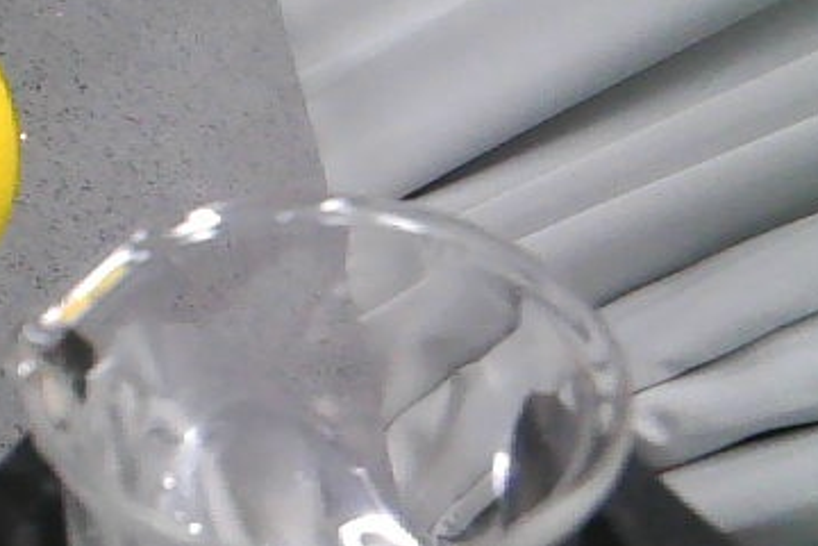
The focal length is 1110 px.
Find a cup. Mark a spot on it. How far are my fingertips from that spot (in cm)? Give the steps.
Where the fingertips would meet: at (334, 476), depth ≈ 11.7 cm
Cup: at (332, 424), depth ≈ 12.3 cm
Ahead = object depth − fingertip depth = 12.3 − 11.7 = 0.6 cm
Right of the fingertips ≈ 0.0 cm
Down from the fingertips ≈ -0.4 cm
Straight-line distance = √(ahead² + right² + down²) = √(0.6² + 0.0² + (-0.4)²) = 0.7 cm
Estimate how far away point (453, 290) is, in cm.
11.2
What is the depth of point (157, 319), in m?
0.11
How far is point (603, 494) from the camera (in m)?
0.09
